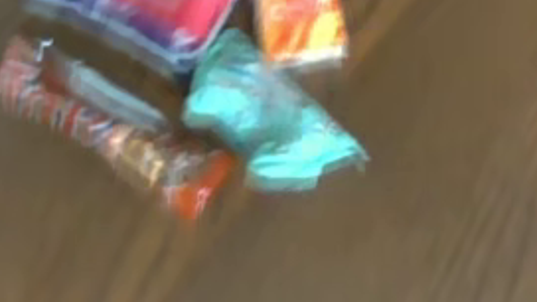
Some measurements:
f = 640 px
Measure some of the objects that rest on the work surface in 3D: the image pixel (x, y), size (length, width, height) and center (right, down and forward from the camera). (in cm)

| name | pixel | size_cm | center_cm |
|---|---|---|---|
| teal candy wrapper | [287, 141] | [11.5, 6.5, 3.9] | [-0.2, -1.6, 40.8] |

